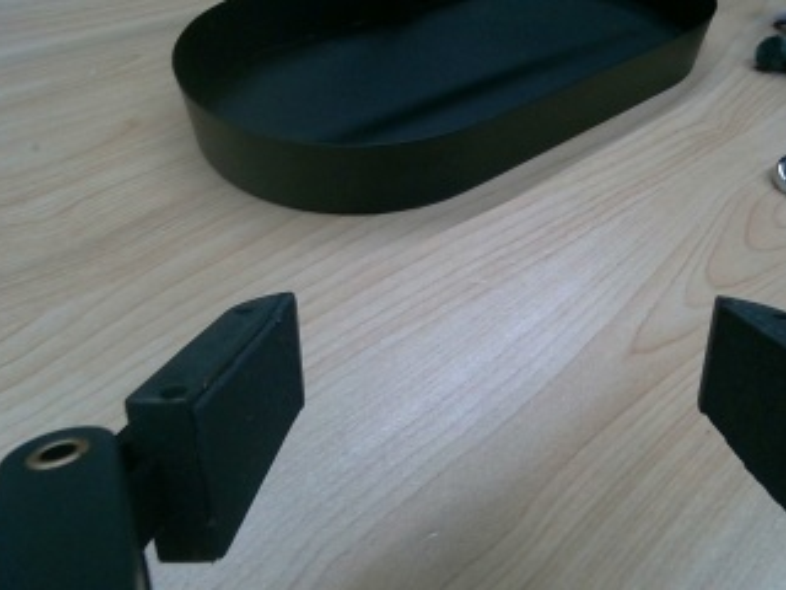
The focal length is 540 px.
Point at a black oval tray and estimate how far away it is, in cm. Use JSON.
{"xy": [367, 104], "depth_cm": 25.0}
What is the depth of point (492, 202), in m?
0.213
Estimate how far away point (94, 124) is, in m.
0.233
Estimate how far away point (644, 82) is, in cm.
25.9
